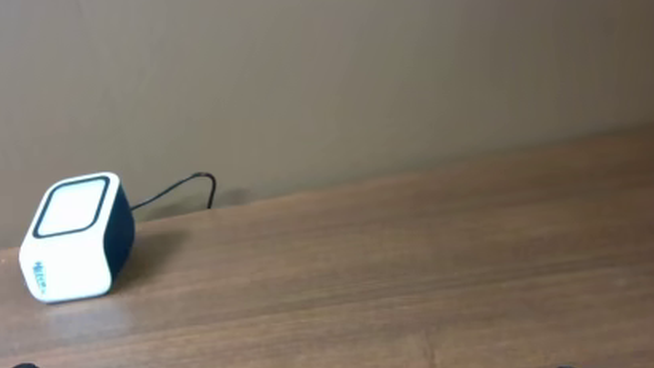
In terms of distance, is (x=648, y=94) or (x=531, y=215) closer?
(x=531, y=215)

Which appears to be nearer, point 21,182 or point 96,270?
point 96,270

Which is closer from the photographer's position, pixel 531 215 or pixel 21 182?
pixel 531 215

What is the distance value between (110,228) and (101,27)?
0.725 feet

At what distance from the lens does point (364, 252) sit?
488 millimetres

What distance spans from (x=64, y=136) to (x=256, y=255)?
284 mm

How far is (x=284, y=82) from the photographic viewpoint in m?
0.587

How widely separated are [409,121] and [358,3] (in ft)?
0.481

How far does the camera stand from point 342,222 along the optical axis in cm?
54.9

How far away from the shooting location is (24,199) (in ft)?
2.062

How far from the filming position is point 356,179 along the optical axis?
2.108 ft

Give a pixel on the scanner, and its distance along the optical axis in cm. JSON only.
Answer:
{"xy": [78, 239], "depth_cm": 48.2}

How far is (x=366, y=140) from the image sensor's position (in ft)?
2.043

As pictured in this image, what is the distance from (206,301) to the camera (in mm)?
457

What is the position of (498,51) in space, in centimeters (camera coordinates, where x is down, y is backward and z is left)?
(-14.6, -58.9, -18.9)

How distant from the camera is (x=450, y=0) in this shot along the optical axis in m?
0.563

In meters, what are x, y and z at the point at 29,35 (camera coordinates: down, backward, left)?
(-0.162, -0.549, 0.325)

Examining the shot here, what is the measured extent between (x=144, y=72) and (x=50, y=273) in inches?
9.40
